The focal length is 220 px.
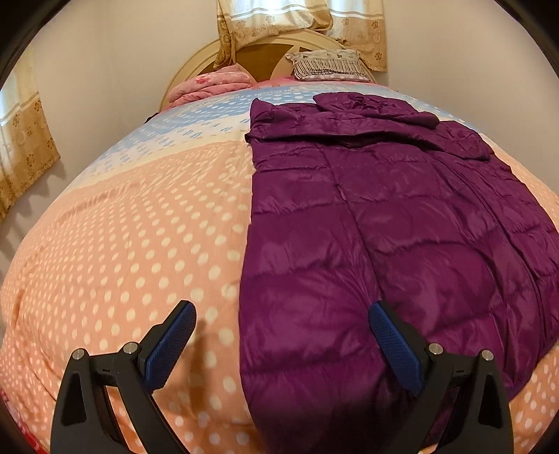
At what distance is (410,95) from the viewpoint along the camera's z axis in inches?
54.95

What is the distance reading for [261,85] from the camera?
1.172m

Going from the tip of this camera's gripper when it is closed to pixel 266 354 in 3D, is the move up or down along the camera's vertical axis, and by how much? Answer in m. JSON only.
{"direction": "down", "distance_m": 0.021}

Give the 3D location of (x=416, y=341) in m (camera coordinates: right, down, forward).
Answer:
(0.053, 0.040, 0.065)

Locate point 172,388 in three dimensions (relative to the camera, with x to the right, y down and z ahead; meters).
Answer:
(-0.062, 0.084, 0.088)

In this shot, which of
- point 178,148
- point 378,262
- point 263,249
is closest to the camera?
point 378,262

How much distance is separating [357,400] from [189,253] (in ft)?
0.486

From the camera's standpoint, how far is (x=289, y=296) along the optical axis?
11.4cm

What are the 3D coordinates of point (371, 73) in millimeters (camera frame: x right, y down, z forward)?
(779, -1439, 1317)

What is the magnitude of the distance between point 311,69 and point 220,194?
1529mm

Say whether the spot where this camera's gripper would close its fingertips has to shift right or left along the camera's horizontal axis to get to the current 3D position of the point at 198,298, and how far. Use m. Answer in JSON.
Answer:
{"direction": "left", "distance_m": 0.053}

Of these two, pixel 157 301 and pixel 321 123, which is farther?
pixel 321 123

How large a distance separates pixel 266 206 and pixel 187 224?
75 mm

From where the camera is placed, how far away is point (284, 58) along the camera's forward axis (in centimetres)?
126.0

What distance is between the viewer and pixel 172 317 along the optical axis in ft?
0.285

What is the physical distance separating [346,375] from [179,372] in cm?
9.1

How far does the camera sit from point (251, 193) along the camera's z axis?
20.5 cm

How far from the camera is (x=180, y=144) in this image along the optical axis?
0.384 metres

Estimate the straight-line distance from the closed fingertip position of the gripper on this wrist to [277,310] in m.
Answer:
0.021

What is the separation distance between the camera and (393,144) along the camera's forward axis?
22.5cm

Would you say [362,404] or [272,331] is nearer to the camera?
[362,404]

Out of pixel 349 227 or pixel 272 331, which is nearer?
pixel 272 331

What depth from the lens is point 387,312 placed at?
8.8 centimetres

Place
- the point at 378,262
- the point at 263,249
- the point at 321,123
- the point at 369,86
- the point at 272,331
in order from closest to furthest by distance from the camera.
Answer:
1. the point at 272,331
2. the point at 378,262
3. the point at 263,249
4. the point at 321,123
5. the point at 369,86

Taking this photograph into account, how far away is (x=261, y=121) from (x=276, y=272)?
0.264 metres

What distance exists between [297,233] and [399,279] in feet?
0.245

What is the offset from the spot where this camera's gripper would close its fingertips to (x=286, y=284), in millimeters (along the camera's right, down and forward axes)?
(3, -10, -10)
